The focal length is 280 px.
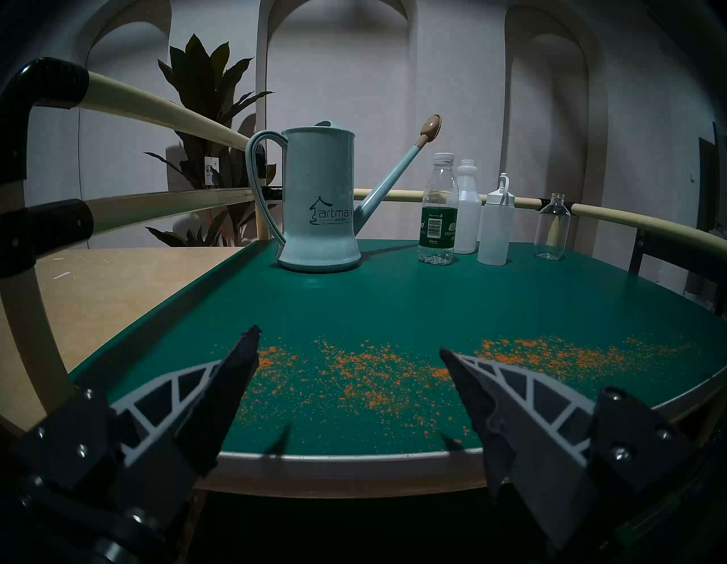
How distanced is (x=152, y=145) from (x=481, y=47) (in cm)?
191.4

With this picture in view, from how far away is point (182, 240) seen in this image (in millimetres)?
1265

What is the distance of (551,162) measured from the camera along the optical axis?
1.664m

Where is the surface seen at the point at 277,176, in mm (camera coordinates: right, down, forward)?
(-468, -603, 1561)

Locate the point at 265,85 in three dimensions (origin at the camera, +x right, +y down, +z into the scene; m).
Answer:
(-0.513, -1.085, 1.407)

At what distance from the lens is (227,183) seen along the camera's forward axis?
1273mm

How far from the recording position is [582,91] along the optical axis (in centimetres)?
152.2

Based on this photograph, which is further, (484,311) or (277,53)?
(277,53)

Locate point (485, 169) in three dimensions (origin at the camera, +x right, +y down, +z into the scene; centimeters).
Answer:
(70.1, -60.9, 145.4)

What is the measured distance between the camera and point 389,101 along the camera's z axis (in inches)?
58.23

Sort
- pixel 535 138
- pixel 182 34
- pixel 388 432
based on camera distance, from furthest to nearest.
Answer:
pixel 535 138 → pixel 182 34 → pixel 388 432

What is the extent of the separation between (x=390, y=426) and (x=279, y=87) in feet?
5.825

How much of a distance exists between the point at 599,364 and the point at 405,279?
250 millimetres

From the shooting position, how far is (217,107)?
3.653 ft

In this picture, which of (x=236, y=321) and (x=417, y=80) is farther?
(x=417, y=80)

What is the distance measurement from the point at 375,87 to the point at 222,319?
5.422ft

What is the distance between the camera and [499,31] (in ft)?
4.009

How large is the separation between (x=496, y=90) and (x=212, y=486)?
184.2 cm

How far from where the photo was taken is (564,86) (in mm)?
1512

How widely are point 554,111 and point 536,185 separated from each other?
1.702ft

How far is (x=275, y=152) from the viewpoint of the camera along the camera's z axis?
1522 mm

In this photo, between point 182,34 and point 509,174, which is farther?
point 509,174

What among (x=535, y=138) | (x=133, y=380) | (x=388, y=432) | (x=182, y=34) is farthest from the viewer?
(x=535, y=138)
